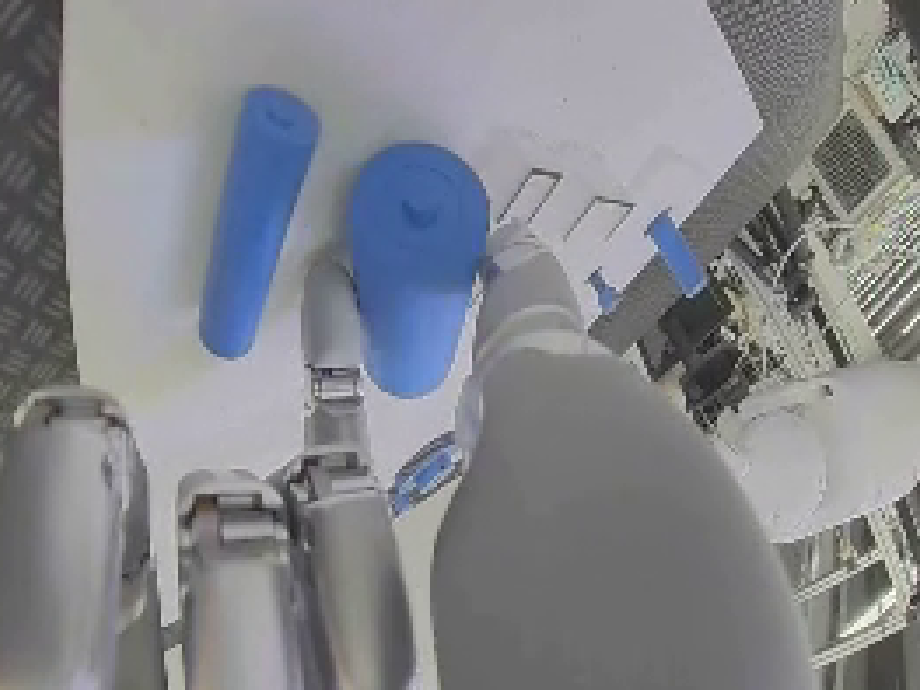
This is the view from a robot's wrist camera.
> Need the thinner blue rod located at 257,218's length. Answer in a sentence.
At full length, the thinner blue rod located at 257,218 measures close to 4.9 cm.
